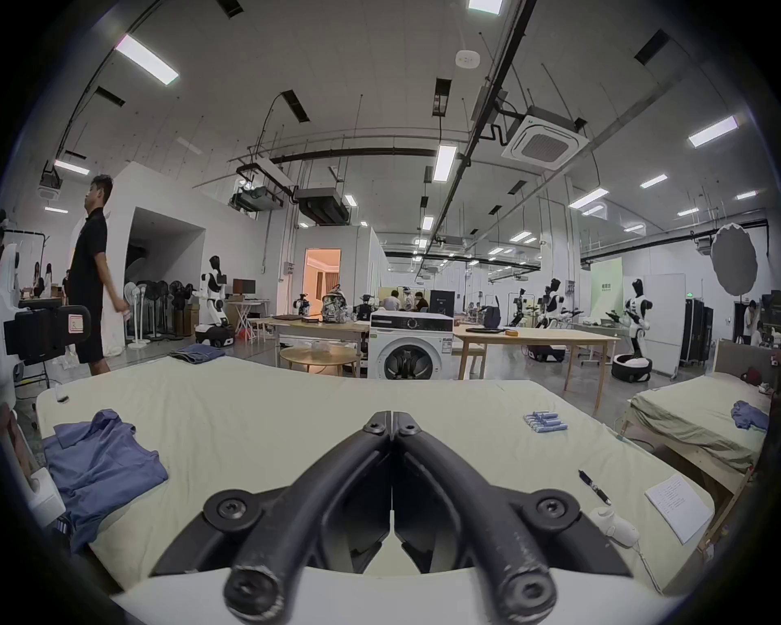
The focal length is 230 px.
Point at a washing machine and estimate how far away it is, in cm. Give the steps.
Location: (408, 344)
Endpoints: (368, 344), (451, 347)
Apparent span = √((451 − 368)² + (347 − 344)²) = 83 px
True span ≈ 58.8 cm
Distance = focal length × true span ÷ apparent span = 230 × 58.8 ÷ 83 = 162.9 cm
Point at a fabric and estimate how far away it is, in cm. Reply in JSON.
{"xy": [212, 437], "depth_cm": 44.0}
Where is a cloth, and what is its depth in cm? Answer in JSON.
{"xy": [196, 352], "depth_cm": 95.5}
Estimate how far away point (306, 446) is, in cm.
51.2
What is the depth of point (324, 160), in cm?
624.1
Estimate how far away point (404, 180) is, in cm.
739.2
